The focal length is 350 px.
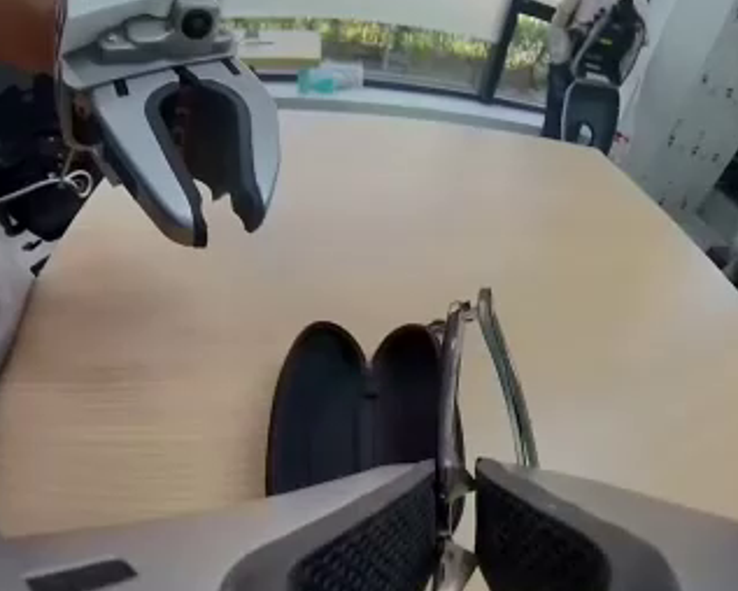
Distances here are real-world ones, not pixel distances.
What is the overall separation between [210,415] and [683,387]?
18.00 inches

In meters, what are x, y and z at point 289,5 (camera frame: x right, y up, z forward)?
(-0.517, 1.571, 1.657)

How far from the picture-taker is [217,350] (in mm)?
301

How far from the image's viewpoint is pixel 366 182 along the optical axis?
0.495 m

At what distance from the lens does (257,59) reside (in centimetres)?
107.8

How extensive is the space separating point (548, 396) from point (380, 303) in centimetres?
18.1

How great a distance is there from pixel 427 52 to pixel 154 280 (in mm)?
2212

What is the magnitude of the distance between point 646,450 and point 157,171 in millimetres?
405

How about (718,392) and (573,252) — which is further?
(573,252)

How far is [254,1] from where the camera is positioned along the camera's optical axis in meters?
1.615

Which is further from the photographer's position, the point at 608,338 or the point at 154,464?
the point at 608,338

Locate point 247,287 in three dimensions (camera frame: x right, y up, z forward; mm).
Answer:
(-119, 8, 350)

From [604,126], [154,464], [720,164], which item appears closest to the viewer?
[154,464]

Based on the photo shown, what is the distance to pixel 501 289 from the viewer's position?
1.202 ft

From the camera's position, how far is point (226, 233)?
0.403 metres

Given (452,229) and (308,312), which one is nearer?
(308,312)

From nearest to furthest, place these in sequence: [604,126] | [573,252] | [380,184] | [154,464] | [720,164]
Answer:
[154,464]
[573,252]
[380,184]
[604,126]
[720,164]

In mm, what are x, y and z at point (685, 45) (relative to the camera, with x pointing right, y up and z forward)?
(1718, 1490, 1226)

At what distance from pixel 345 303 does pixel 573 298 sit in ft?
0.852

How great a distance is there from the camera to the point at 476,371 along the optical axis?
29.8 centimetres

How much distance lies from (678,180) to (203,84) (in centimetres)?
281.8

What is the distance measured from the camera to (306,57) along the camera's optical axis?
1.099m

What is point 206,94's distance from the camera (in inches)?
7.82
